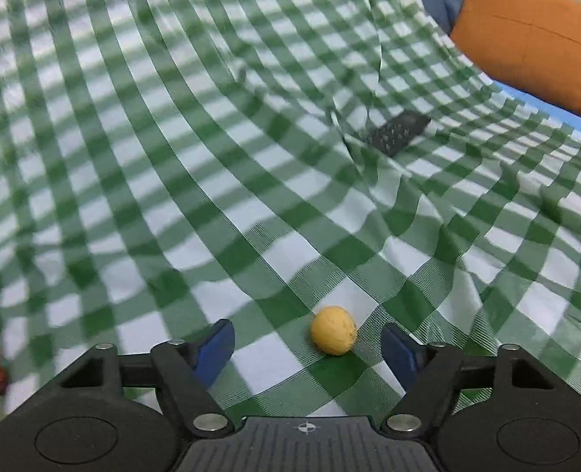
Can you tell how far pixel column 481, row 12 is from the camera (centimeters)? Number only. 69.6
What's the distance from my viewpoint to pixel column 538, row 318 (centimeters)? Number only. 15.6
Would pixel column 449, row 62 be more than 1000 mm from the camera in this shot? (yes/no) no
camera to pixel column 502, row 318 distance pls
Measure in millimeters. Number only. 159
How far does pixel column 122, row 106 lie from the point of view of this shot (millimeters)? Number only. 353
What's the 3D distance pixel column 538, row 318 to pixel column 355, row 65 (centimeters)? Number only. 41.4
